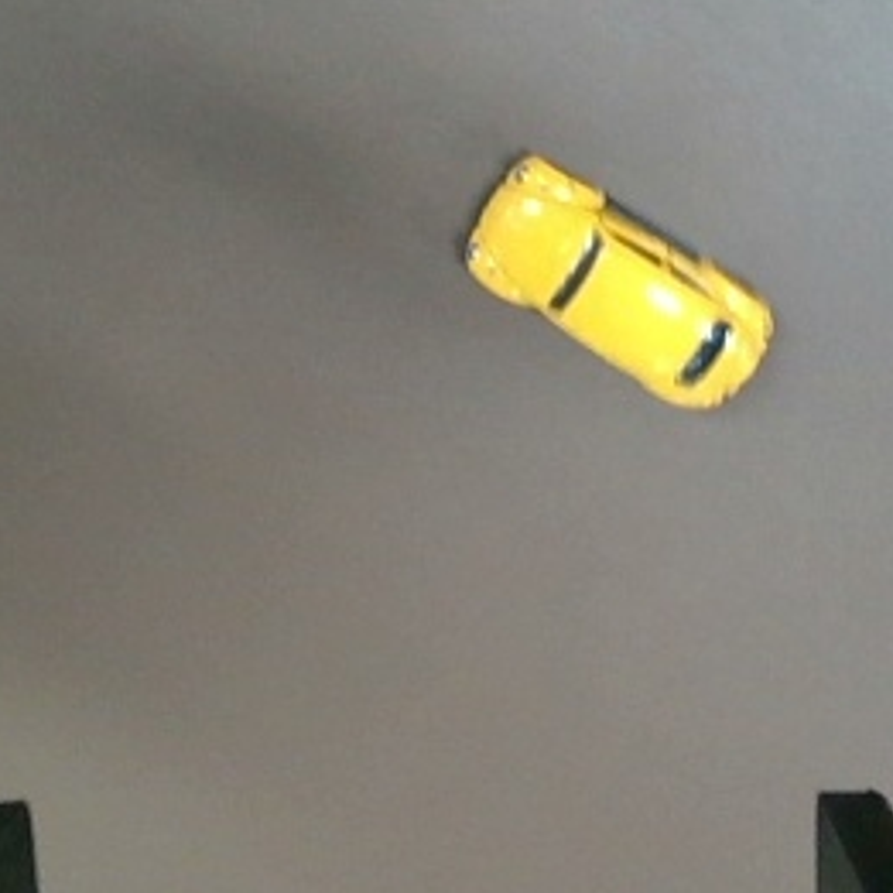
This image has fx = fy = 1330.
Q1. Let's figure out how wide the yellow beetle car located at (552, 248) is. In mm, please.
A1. 45 mm.

